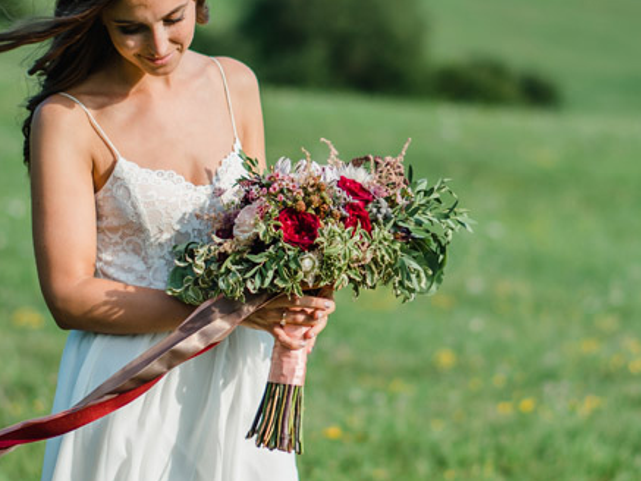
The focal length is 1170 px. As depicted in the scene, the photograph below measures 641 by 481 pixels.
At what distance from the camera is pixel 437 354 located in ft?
27.3

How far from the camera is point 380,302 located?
10.2 m

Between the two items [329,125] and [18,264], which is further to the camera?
[329,125]

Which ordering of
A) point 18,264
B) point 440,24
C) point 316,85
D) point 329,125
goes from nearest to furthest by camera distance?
point 18,264
point 329,125
point 316,85
point 440,24

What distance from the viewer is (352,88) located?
1989 inches

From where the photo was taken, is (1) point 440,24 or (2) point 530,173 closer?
(2) point 530,173

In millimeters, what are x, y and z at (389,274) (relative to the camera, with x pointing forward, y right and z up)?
(3111, 185, -91)

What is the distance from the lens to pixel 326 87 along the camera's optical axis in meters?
49.4

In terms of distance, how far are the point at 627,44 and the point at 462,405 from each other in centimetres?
5173

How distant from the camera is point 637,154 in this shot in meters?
17.7

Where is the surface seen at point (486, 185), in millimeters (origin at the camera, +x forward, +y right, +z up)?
(15557, 2224, 740)

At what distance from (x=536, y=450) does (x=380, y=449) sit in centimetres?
85

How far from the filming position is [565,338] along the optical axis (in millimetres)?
8890

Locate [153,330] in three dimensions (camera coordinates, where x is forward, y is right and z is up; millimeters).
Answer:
(3099, -438, -236)

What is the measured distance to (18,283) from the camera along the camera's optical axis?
9.80m

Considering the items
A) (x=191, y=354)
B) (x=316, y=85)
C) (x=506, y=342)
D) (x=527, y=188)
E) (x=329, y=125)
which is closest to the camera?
(x=191, y=354)

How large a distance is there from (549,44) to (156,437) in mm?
55064

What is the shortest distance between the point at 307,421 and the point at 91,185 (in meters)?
3.89

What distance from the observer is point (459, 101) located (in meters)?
48.0

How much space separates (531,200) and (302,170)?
12.2 metres

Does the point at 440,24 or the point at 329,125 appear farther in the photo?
the point at 440,24

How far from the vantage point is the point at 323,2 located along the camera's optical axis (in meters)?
51.2

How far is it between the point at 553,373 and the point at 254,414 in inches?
201
